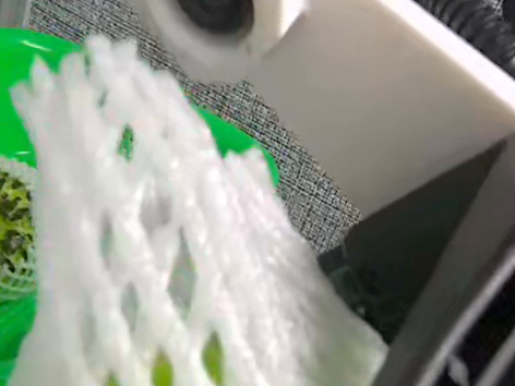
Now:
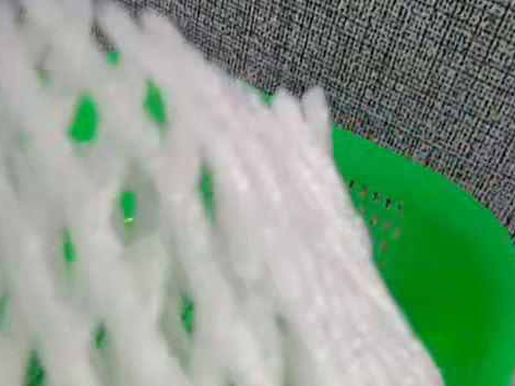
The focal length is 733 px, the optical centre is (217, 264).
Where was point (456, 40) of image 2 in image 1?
hidden
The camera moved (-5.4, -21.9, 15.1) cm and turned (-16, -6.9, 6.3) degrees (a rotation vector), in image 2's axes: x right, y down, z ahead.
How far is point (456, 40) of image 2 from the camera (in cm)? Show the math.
Match in image 1: hidden, so can't triangulate
Depth: about 47.7 cm
